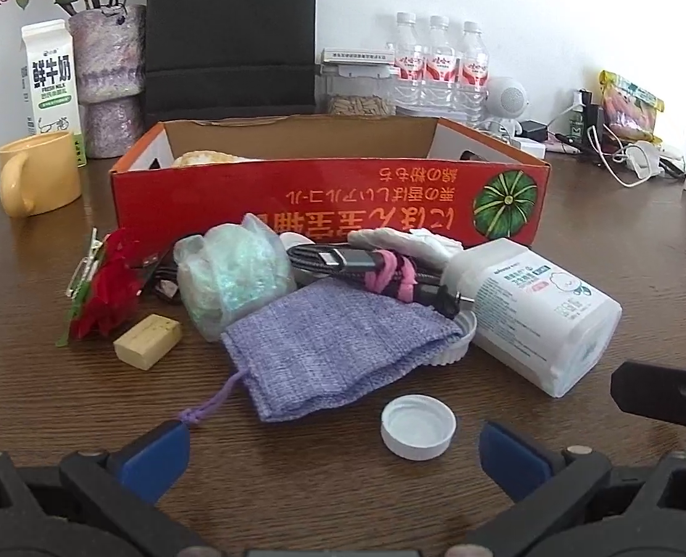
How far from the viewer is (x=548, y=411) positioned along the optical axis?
197 mm

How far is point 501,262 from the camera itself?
9.16 inches

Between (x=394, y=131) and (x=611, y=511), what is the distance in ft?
1.65

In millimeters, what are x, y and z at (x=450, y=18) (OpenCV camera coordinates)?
(195, -477, 732)

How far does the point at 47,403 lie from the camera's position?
18.4 centimetres

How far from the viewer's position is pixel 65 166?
42.7 centimetres

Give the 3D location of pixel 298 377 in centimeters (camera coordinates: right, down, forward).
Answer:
(-1.8, 3.9, 17.9)

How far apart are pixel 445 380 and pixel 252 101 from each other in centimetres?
56.2

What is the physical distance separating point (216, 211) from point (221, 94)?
1.370 ft

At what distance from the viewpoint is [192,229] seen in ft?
0.98

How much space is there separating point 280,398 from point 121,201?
190mm

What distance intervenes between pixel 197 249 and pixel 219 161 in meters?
0.16

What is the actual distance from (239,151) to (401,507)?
0.44 meters

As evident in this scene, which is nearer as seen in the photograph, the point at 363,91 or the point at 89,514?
the point at 89,514

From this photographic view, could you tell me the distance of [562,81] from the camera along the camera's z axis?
820 millimetres

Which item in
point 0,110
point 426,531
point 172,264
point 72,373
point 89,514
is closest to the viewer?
point 89,514

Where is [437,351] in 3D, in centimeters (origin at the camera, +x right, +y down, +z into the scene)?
(4.0, 3.0, 18.9)

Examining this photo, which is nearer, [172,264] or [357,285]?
[357,285]

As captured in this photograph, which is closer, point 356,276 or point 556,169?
point 356,276

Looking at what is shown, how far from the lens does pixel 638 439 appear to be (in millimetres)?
178

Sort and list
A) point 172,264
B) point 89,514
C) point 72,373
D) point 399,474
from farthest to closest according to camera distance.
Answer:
point 172,264 → point 72,373 → point 399,474 → point 89,514

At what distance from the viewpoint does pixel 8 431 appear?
0.542 ft

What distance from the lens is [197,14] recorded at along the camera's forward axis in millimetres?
572
